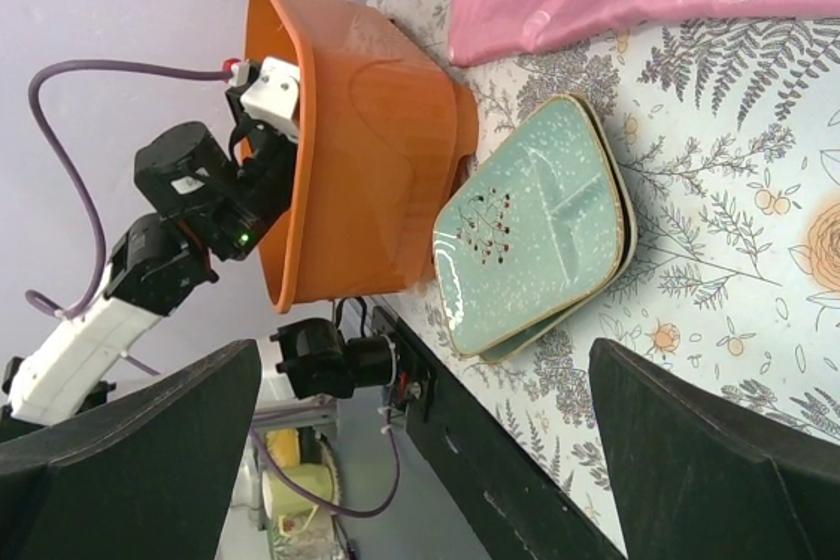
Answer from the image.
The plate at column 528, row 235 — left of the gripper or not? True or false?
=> false
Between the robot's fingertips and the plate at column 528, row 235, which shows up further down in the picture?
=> the robot's fingertips
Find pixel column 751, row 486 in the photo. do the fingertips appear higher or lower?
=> higher
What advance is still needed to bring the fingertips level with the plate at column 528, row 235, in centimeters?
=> 22.1 cm
